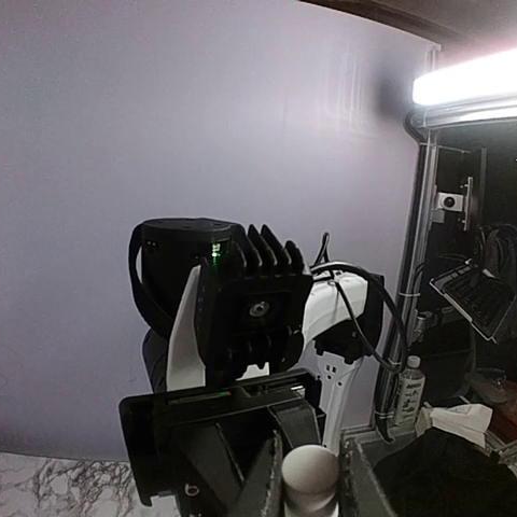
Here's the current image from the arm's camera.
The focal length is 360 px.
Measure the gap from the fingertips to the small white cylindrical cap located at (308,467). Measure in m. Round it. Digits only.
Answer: 0.01
